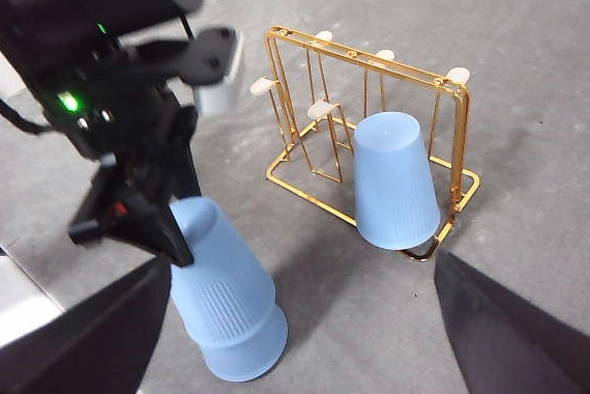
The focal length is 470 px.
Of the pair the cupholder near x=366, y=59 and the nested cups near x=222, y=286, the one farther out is the cupholder.
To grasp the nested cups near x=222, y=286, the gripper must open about 0.08 meters.
